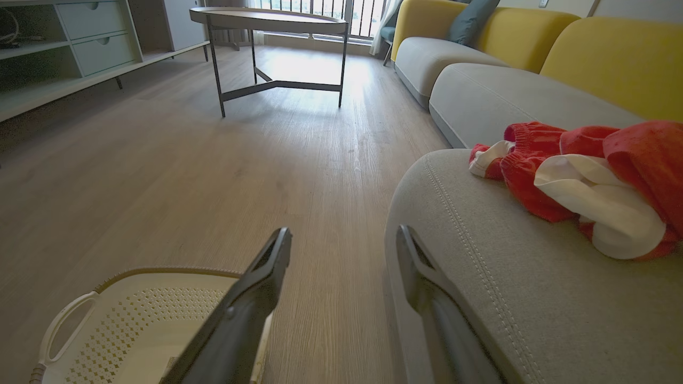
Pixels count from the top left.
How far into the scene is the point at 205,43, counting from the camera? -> The camera is 219.1 cm from the point at 205,43.
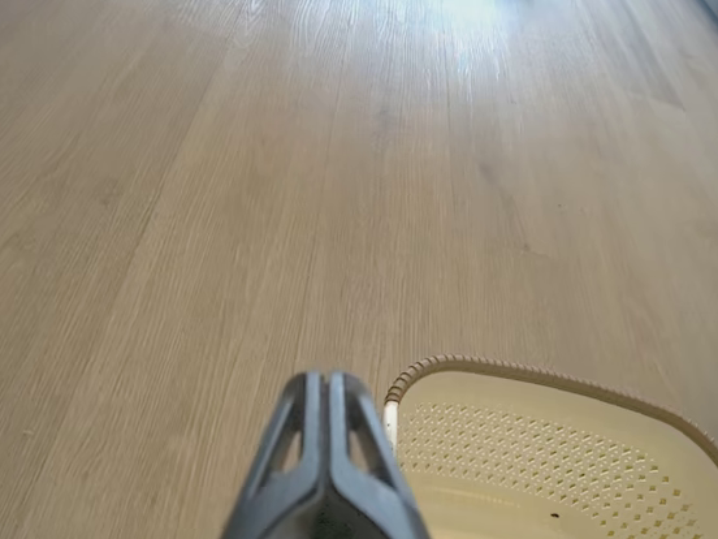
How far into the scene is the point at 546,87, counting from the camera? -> The camera is 123.2 cm from the point at 546,87.
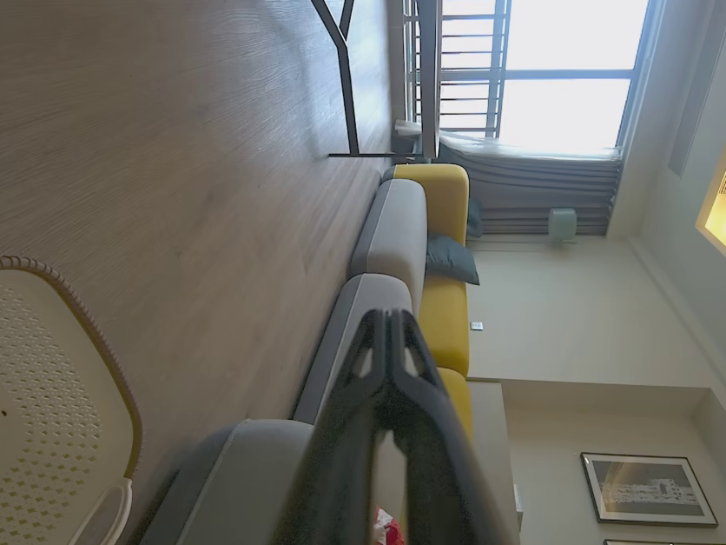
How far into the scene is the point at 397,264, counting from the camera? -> The camera is 209.1 cm from the point at 397,264.
